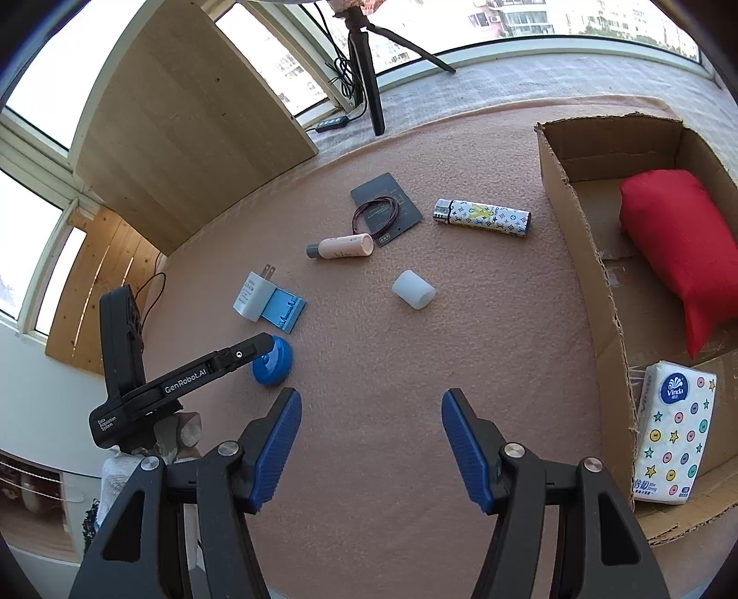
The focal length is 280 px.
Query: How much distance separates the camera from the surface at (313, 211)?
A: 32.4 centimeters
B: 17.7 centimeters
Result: A: 32.4 centimeters
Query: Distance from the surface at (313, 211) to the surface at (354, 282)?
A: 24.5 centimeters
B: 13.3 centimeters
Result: B: 13.3 centimeters
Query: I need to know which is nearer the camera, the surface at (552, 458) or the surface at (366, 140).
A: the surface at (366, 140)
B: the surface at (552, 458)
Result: B: the surface at (552, 458)
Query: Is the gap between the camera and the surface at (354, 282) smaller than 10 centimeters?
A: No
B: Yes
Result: A: No
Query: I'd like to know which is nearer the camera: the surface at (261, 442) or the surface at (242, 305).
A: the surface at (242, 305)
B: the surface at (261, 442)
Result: B: the surface at (261, 442)
